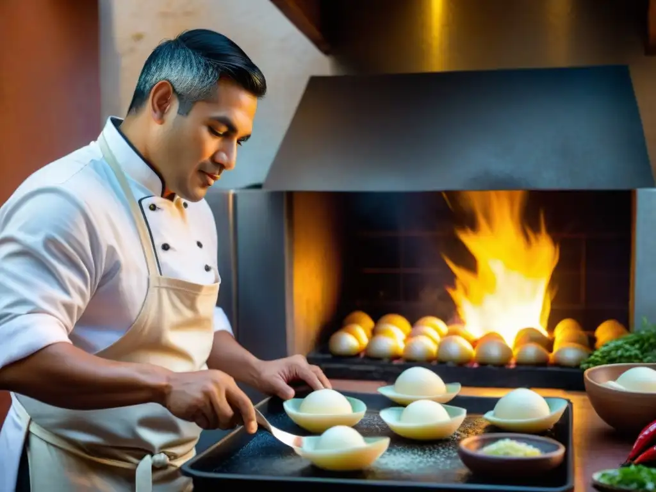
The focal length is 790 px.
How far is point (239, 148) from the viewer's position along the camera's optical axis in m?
3.00

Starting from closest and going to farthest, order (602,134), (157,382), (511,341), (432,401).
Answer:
1. (157,382)
2. (432,401)
3. (602,134)
4. (511,341)

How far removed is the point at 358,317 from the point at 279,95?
0.89 m

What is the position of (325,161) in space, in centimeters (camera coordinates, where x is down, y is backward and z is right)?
(-26, -245, -1)

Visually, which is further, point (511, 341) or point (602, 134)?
point (511, 341)

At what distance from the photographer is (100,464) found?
4.97 feet

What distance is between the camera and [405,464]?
1325 millimetres

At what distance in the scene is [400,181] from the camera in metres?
2.36

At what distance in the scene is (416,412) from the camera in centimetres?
145

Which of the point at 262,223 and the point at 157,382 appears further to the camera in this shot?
the point at 262,223

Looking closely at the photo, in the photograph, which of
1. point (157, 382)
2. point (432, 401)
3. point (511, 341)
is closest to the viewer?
point (157, 382)

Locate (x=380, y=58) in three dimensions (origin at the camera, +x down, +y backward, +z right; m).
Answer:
(-0.69, -2.90, 0.19)

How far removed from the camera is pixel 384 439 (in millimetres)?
1285

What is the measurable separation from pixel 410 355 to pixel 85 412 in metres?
1.22

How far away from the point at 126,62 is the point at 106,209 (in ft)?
5.80

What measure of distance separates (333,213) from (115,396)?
5.65 ft

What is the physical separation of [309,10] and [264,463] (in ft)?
5.59

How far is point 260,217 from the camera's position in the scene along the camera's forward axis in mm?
2451

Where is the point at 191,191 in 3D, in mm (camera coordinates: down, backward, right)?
(-104, -1522, -263)

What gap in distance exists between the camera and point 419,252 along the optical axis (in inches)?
119

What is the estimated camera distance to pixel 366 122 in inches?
98.5

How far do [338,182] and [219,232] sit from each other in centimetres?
40

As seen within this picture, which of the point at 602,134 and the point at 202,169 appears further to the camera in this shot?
the point at 602,134
